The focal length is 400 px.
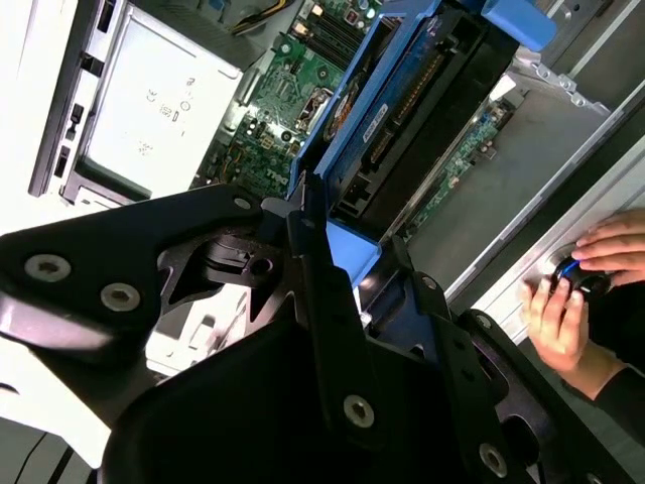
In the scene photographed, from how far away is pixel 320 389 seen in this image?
6.6cm

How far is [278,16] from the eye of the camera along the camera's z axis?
381mm

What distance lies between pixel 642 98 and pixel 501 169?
0.445 feet

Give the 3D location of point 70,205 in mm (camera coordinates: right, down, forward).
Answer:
(-189, -26, 298)

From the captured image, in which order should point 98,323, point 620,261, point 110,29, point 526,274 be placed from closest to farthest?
1. point 98,323
2. point 110,29
3. point 620,261
4. point 526,274

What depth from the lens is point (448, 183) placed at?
1.511ft

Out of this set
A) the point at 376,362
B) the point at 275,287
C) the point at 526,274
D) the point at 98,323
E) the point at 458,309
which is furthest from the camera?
the point at 526,274

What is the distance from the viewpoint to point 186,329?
0.577 m

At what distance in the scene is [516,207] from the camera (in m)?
0.325

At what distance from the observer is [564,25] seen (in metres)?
0.393

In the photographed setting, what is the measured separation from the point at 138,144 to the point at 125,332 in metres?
0.263

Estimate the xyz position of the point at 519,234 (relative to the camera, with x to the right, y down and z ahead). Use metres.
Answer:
(0.158, -0.004, 0.317)

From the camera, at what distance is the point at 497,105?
16.32 inches

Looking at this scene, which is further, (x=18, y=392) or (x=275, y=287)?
(x=275, y=287)

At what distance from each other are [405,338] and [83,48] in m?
0.266

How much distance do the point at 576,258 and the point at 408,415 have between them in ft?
1.736

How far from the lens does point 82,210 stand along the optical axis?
30.0 cm

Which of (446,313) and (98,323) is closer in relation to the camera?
(98,323)

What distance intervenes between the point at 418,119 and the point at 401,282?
0.176ft

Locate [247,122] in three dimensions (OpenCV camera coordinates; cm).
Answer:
(-7.8, -12.5, 42.3)

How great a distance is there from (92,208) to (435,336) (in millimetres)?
290

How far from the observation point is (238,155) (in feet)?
1.442

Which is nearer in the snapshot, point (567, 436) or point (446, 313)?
point (567, 436)
